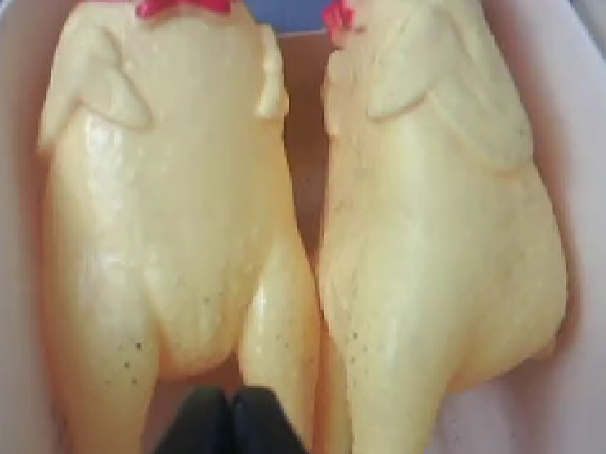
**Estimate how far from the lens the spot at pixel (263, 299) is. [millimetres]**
251 mm.

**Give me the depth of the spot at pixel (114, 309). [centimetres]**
23.1 cm.

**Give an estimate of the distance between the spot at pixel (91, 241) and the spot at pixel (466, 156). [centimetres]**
10.9 cm.

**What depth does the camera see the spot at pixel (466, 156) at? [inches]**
9.0 in.

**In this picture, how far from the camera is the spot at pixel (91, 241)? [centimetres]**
23.3 cm.

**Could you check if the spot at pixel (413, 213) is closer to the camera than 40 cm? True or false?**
True.

